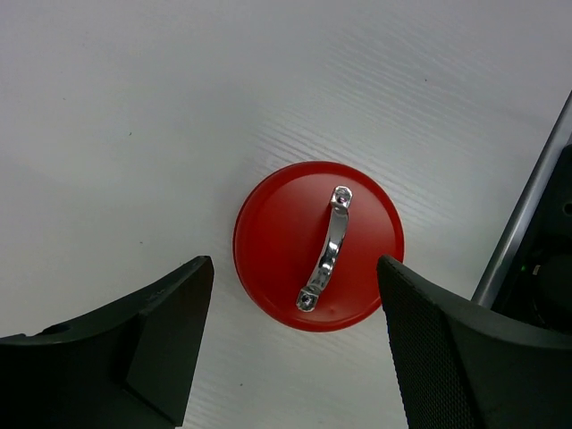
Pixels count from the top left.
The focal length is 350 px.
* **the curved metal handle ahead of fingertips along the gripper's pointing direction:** 0.033 m.
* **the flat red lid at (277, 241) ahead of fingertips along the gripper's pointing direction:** 0.041 m.
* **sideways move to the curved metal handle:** Right by 0.018 m.
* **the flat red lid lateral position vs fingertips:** Left by 0.009 m.
